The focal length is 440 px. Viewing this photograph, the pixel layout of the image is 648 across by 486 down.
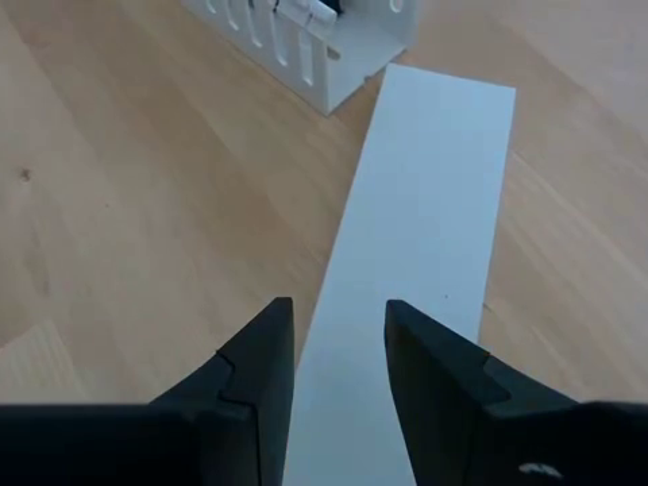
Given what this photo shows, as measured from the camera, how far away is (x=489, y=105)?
19.4 cm

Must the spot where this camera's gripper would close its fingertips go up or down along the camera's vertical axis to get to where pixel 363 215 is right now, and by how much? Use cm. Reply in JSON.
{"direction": "up", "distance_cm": 2.9}

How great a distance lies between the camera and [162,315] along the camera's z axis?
15.8 centimetres

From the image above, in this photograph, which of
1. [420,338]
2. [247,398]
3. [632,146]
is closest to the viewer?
[247,398]

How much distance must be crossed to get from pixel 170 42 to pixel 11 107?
83 mm

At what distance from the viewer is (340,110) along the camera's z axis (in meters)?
0.198

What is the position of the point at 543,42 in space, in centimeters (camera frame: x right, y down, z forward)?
(10.4, -9.5, 21.6)

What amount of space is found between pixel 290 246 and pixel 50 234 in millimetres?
99

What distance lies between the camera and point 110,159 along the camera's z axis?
0.186m

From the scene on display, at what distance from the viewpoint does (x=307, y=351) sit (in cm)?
14.6

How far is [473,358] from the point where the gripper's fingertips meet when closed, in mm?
42

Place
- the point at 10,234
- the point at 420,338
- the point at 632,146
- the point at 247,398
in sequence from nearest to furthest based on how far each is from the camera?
the point at 247,398 < the point at 420,338 < the point at 10,234 < the point at 632,146

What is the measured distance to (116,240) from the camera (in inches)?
6.70

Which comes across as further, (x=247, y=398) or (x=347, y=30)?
(x=347, y=30)

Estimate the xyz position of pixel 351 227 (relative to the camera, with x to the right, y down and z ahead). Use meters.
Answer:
(0.010, -0.006, 0.165)

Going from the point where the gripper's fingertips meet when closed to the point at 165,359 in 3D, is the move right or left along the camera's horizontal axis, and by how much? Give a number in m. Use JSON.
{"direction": "left", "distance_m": 0.058}

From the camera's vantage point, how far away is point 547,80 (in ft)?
0.678

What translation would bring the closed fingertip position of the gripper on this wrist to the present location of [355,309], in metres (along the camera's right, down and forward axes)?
(0.009, 0.004, 0.044)

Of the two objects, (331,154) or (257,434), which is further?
(331,154)

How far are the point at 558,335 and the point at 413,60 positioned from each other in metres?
0.136

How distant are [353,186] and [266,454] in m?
0.119

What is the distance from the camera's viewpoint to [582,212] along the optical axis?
179mm

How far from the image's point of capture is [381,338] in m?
0.152

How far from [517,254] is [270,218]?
0.096 metres

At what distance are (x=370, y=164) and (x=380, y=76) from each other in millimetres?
56

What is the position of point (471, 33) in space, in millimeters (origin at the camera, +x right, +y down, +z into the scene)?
(71, -102, 218)

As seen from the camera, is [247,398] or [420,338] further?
[420,338]
